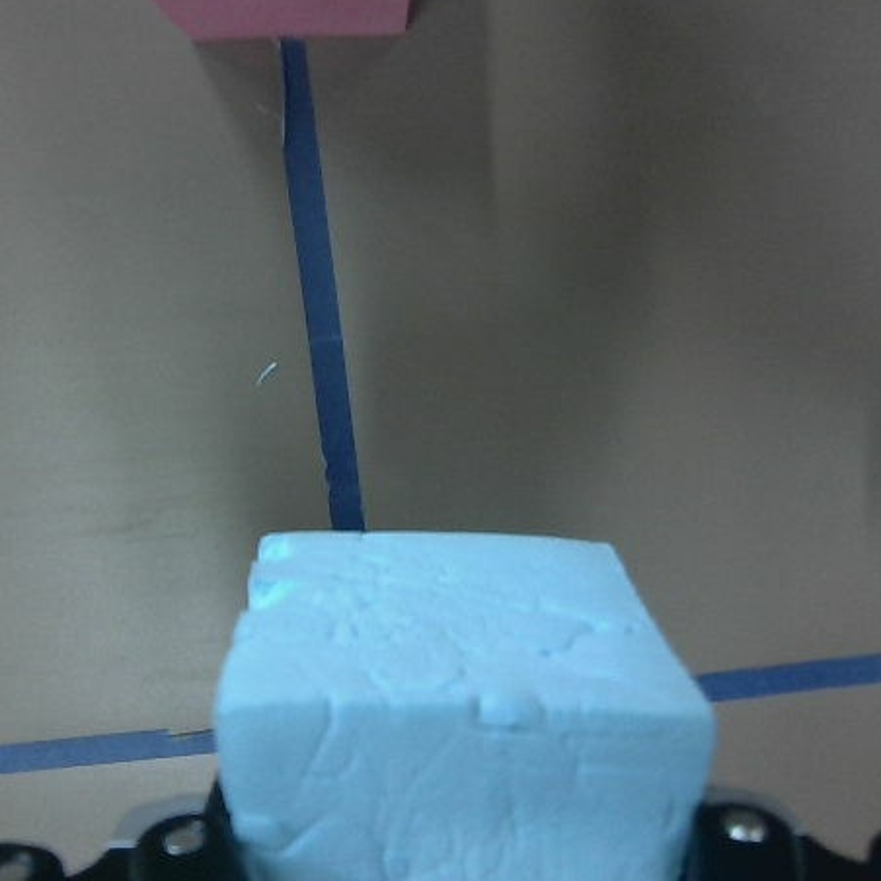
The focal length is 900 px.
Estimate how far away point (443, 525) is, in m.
0.27
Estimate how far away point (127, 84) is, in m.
0.25
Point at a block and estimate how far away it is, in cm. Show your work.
Location: (451, 706)
Edges: (217, 706), (708, 706)
Size in pixels = 708 − 217 = 491 px
Actual size ≈ 6.0 cm
Distance = focal length × actual size ÷ size in pixels = 900 × 6.0 ÷ 491 = 11.0 cm
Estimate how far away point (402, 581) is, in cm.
13.7
